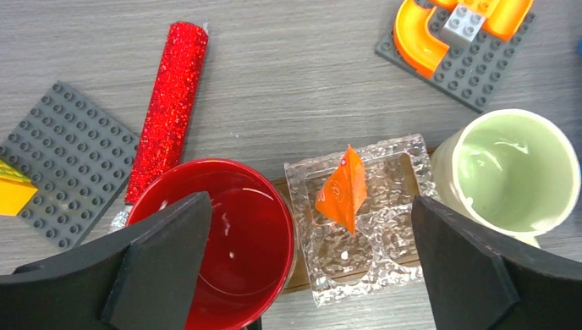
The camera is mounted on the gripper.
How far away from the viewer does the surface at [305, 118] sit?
~375 millimetres
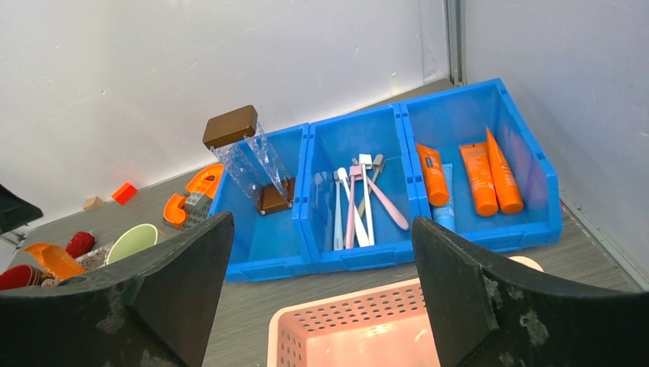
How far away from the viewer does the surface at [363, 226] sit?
~512 millimetres
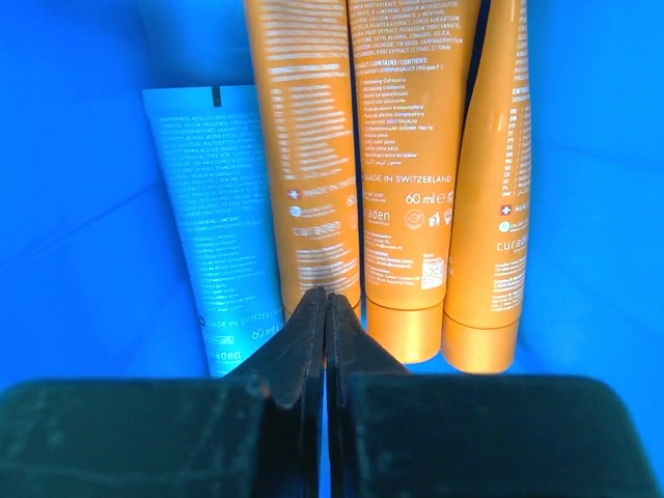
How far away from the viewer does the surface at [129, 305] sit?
~130 millimetres
